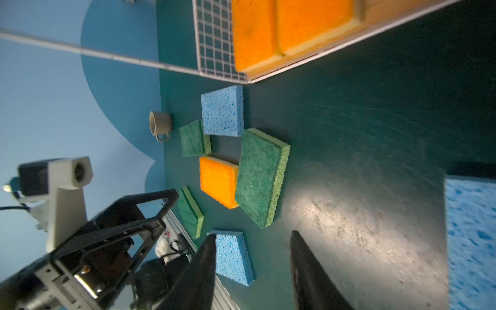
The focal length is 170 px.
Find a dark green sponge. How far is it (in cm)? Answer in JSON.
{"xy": [190, 212], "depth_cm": 44.3}
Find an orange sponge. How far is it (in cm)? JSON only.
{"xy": [217, 171], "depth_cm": 31.9}
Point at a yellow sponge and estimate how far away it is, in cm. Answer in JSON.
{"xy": [254, 13], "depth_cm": 19.5}
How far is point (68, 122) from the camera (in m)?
0.524
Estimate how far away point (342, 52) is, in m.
0.161
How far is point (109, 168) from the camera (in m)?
0.607
